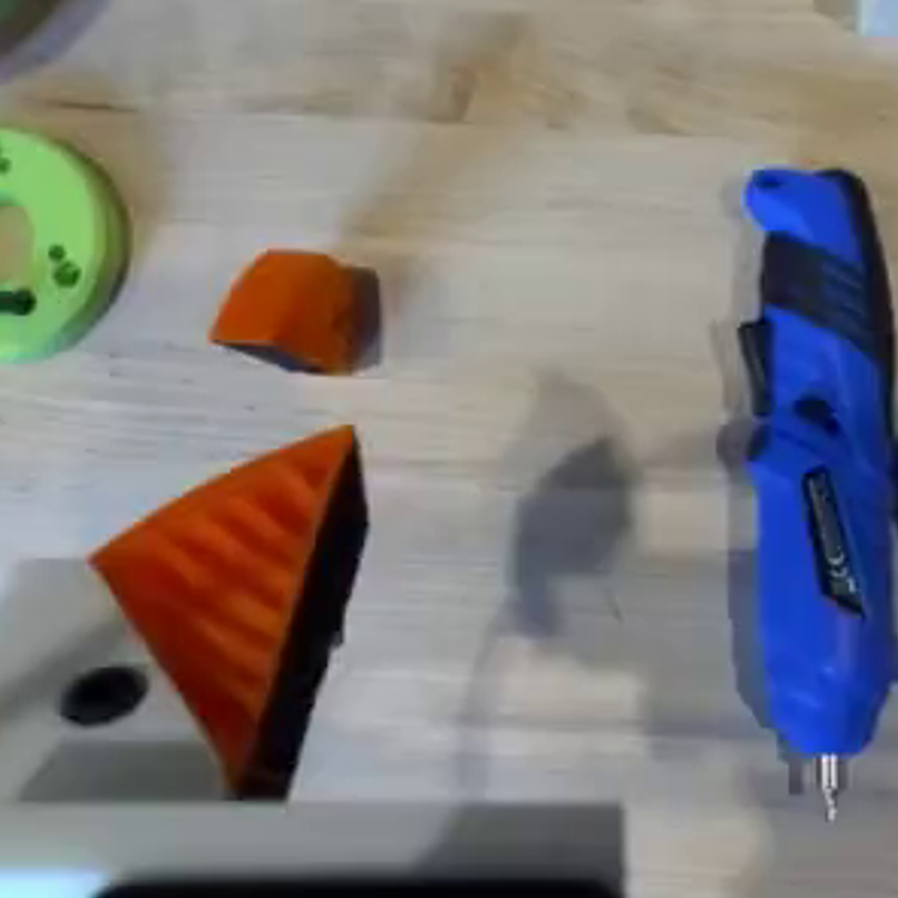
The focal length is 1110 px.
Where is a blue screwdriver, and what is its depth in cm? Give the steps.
Pixel: (820, 338)
Opposite edges: (811, 173), (829, 816)
Size in pixels = √((829 − 811)² + (816 − 173)²) = 643 px
Physical size ≈ 22.9 cm
Depth = focal length × physical size / size in pixels = 1110 × 22.9 / 643 = 39.5 cm
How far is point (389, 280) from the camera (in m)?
0.426
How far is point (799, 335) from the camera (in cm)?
38.4
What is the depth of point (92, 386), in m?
0.425
